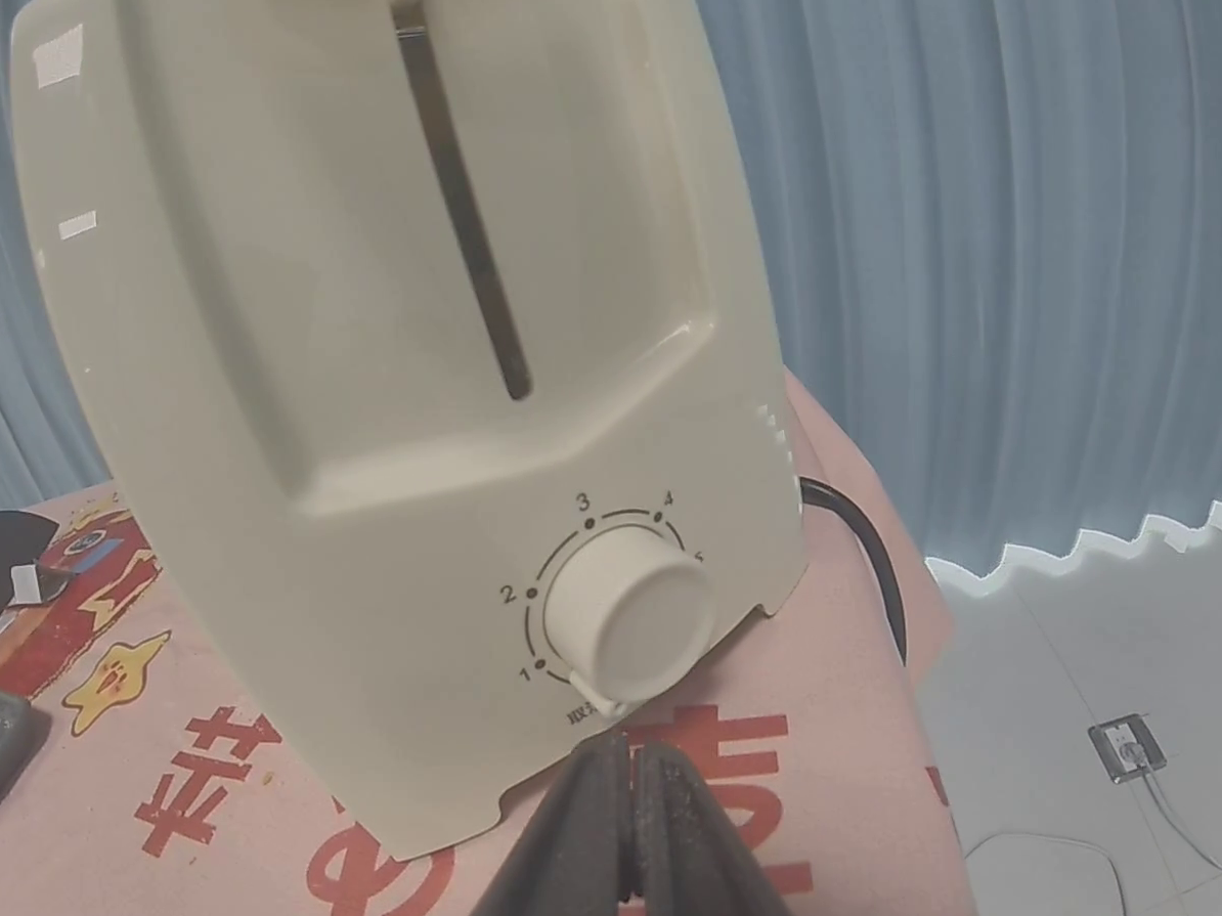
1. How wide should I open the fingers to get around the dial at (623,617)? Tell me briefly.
Just about 2.7 cm.
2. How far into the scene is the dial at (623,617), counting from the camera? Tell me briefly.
Somewhere near 8.1 cm.
